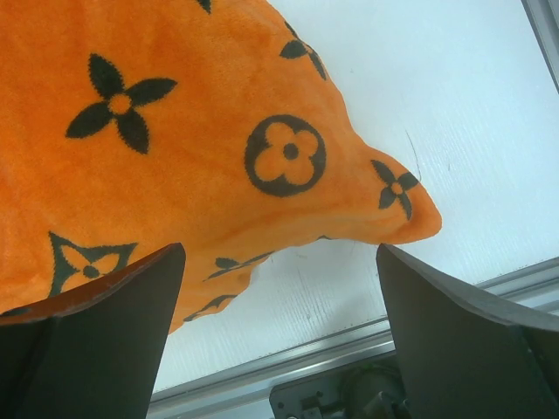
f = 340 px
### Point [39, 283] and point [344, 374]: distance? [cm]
Approximately 26.3 centimeters.

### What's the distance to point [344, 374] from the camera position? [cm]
Approximately 32.2 centimeters.

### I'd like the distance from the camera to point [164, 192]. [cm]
Approximately 19.1 centimeters.

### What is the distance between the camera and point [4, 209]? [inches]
Approximately 7.6 inches.

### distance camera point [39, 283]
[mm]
Approximately 205 millimeters.

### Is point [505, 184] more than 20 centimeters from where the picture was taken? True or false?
True.

